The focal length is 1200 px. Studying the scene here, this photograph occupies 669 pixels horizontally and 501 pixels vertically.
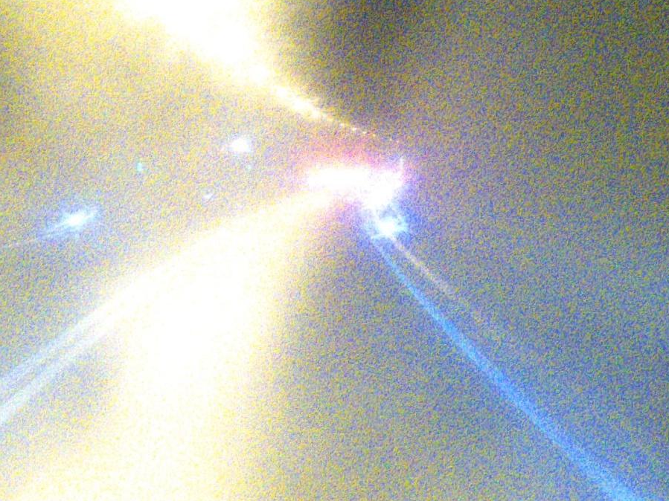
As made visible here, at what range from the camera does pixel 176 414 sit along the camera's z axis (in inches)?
288

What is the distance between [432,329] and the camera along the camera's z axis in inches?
464

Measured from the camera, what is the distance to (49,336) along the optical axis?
32.8 ft

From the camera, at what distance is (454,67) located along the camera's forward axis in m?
25.8

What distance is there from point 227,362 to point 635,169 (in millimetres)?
4856

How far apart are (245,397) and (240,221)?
25463 millimetres

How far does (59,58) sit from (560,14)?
1962cm

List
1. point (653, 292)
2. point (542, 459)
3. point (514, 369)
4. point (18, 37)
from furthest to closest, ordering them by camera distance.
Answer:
1. point (18, 37)
2. point (653, 292)
3. point (514, 369)
4. point (542, 459)

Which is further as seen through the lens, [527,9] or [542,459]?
[527,9]

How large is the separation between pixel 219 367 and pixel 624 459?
11.7 feet

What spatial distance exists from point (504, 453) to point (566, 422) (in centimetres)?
103

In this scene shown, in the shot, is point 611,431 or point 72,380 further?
point 72,380

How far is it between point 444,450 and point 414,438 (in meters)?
0.21

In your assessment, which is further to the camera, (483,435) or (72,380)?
(72,380)

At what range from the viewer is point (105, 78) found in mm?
37894

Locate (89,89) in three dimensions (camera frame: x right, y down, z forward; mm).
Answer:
(-7430, -4657, 35974)

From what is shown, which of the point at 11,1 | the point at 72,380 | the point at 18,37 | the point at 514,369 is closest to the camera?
the point at 72,380

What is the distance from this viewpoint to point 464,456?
685cm

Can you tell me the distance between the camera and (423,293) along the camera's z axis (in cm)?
1510

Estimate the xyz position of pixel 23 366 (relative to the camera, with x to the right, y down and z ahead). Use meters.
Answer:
(-2.30, 0.82, 8.87)

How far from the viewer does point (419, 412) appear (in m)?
7.70

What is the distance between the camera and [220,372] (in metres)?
8.98

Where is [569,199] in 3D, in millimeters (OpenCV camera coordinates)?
(2873, -599, 14814)
